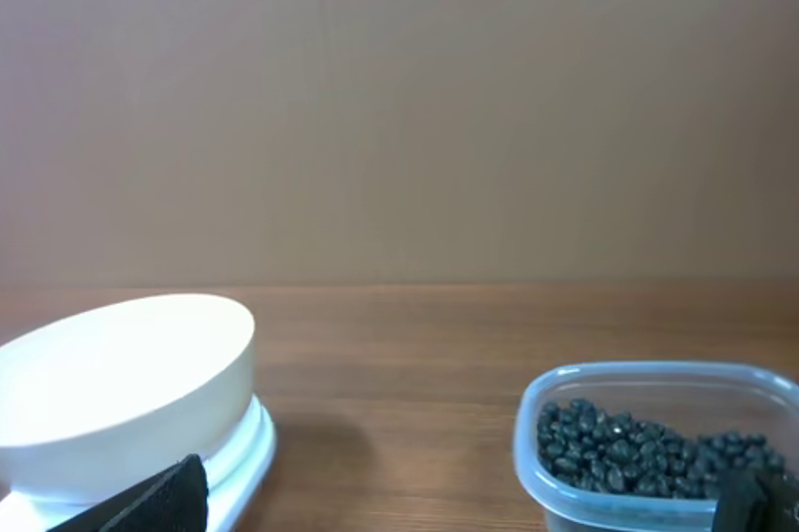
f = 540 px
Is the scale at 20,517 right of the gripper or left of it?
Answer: Left
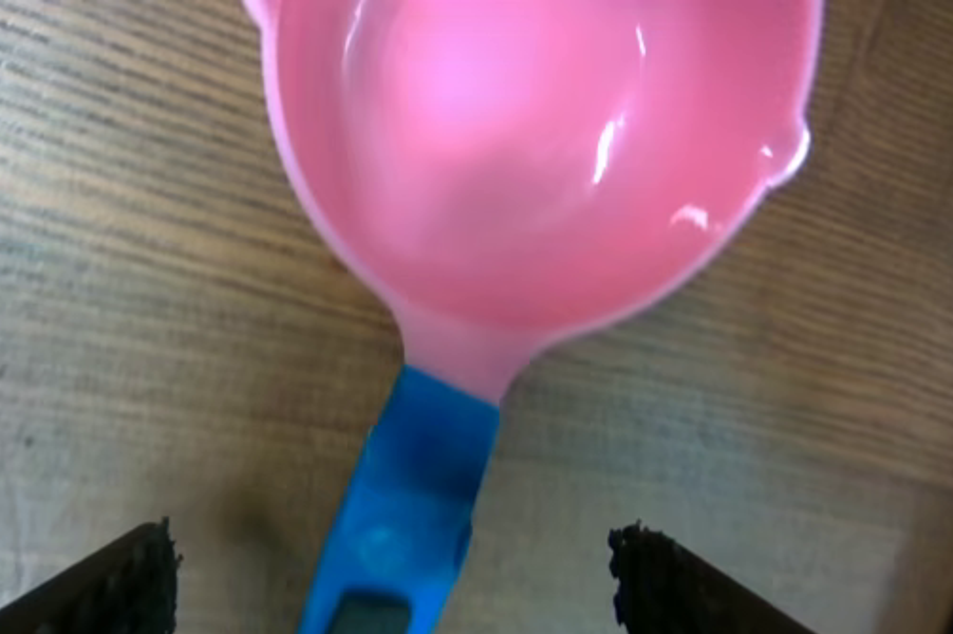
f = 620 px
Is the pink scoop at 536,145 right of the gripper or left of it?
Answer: Right
